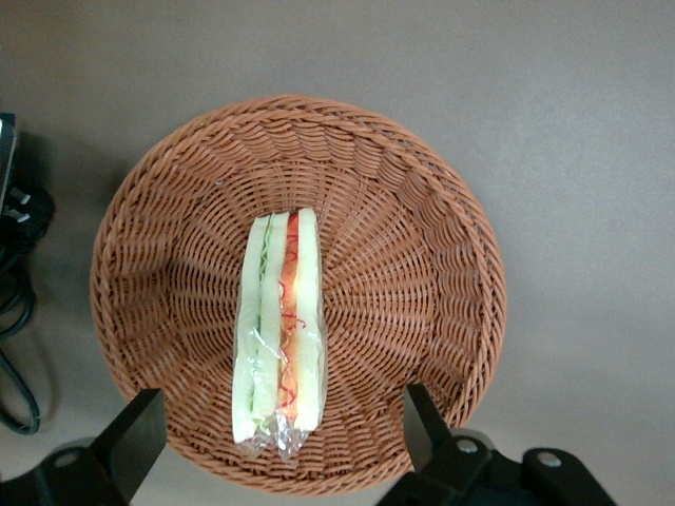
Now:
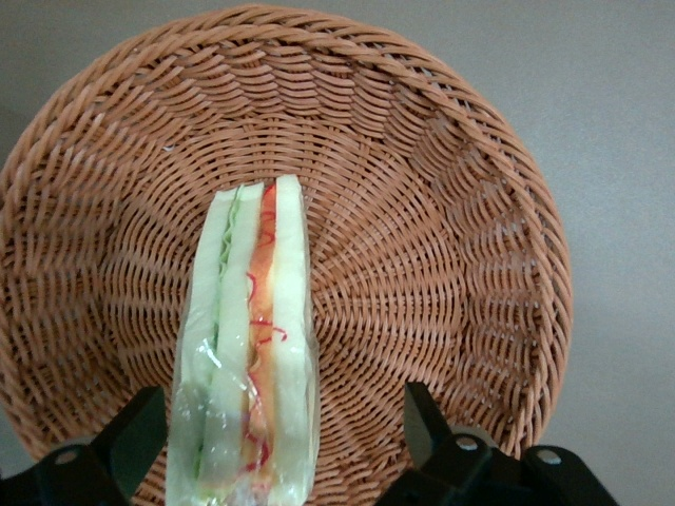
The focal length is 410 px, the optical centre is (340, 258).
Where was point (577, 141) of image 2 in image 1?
[526, 179]
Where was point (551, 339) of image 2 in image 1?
[489, 330]
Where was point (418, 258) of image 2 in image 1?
[401, 267]
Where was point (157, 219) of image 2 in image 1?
[210, 235]
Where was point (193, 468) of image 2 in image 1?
[249, 405]
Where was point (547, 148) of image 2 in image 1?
[503, 184]
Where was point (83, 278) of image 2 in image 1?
[156, 277]
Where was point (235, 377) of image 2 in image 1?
[273, 351]
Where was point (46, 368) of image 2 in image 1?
[134, 341]
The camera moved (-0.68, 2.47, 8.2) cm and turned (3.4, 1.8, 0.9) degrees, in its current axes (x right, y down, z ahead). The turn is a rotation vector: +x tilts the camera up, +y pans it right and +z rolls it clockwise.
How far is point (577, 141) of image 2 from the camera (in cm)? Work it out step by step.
Same point in image 1: (526, 179)
Lens distortion: small
Corrected for the turn = (526, 179) rotated by (-3.4, -1.8, -0.9) degrees = (508, 202)
Disparity in x = 508 - 577 = -69 px
Pixels from centre = 508 - 340 = 168 px
Depth = (focal length * move right - pixels from centre * move ahead) / disparity = (410 * (-0.68) - 168 * 8.2) / (-69) = (-278.8 - 1377.6) / (-69) = -1656.4 / (-69) = 24.0 cm
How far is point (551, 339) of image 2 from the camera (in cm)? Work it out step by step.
Same point in image 1: (489, 330)
Lens distortion: small
Corrected for the turn = (489, 330) rotated by (-3.4, -1.8, -0.9) degrees = (478, 352)
Disparity in x = 478 - 551 = -73 px
Pixels from centre = 478 - 340 = 138 px
Depth = (focal length * move right - pixels from centre * move ahead) / disparity = (410 * (-0.68) - 138 * 8.2) / (-73) = (-278.8 - 1131.6) / (-73) = -1410.4 / (-73) = 19.3 cm
